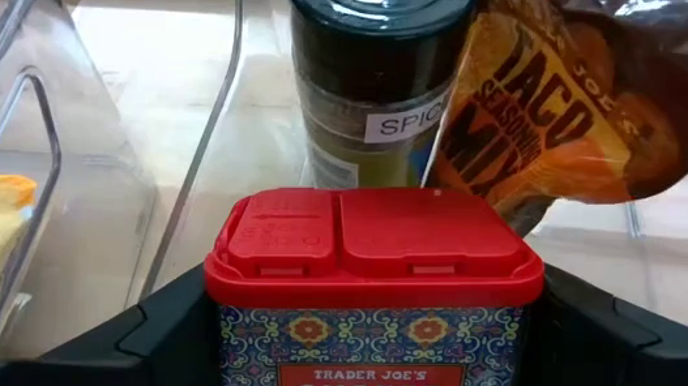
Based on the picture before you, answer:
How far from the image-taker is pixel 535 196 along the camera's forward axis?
131 millimetres

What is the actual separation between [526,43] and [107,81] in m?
0.208

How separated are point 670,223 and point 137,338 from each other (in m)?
0.207

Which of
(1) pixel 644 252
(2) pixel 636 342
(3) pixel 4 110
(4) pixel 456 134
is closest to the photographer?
(2) pixel 636 342

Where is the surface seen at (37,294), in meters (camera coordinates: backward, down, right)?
(-0.167, 0.041, -0.125)

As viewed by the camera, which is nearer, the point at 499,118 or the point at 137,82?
the point at 499,118

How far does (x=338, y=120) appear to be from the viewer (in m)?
0.105

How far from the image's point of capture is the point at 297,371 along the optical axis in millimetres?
82

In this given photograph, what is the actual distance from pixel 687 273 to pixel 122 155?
250 millimetres

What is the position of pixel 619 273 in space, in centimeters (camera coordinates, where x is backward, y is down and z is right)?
(-17.2, 3.2, 11.0)

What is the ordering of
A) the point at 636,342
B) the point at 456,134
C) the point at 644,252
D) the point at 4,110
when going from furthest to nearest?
1. the point at 4,110
2. the point at 644,252
3. the point at 456,134
4. the point at 636,342

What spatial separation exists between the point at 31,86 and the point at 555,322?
265 mm

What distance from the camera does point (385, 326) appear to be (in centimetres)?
7.8

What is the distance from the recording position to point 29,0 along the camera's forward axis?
25.7 centimetres

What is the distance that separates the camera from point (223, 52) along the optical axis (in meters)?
0.234

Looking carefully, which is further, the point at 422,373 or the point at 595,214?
the point at 595,214

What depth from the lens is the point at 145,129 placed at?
0.684 feet

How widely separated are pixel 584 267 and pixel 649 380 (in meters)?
0.123

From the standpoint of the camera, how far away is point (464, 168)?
0.480 ft

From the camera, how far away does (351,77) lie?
0.307 ft

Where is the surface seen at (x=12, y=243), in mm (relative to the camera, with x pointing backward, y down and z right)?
(-145, 18, -117)

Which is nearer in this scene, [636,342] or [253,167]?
[636,342]
